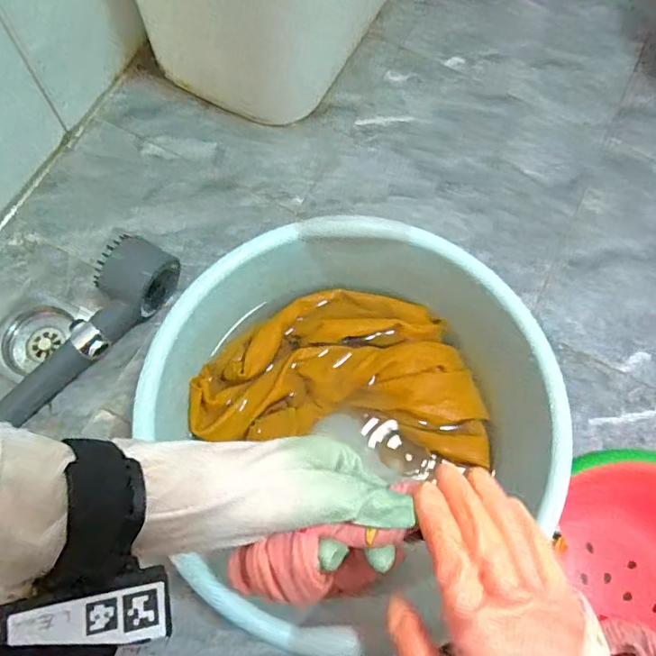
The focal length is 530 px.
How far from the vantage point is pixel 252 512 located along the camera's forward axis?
0.280 meters

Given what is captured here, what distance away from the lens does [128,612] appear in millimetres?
234

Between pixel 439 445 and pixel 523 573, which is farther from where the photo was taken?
pixel 439 445

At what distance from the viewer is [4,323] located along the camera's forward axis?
1.930 feet

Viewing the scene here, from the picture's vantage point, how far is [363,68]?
70.0cm

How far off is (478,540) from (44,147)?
609mm

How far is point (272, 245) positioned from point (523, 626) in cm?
32.7

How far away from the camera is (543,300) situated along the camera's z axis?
0.621 meters

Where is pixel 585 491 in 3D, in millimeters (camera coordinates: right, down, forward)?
(254, 161, 524)

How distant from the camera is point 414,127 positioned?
68.1 centimetres

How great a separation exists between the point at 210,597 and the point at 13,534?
0.642ft

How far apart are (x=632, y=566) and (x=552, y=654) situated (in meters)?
0.314

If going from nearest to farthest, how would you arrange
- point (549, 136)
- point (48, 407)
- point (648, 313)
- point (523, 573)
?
point (523, 573), point (48, 407), point (648, 313), point (549, 136)

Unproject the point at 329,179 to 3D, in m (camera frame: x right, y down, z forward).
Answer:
(0.002, -0.182, 0.652)

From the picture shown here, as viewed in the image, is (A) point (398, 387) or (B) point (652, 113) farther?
(B) point (652, 113)

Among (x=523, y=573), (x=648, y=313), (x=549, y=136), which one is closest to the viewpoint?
(x=523, y=573)

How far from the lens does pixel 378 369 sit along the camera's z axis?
0.506m

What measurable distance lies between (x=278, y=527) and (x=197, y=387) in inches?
8.83

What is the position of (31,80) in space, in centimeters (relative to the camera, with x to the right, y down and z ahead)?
(-31.0, -25.9, 55.6)

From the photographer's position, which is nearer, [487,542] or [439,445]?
[487,542]

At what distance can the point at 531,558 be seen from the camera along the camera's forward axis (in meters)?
0.296

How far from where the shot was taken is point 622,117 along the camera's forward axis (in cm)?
70.4

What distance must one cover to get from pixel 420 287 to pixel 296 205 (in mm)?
205
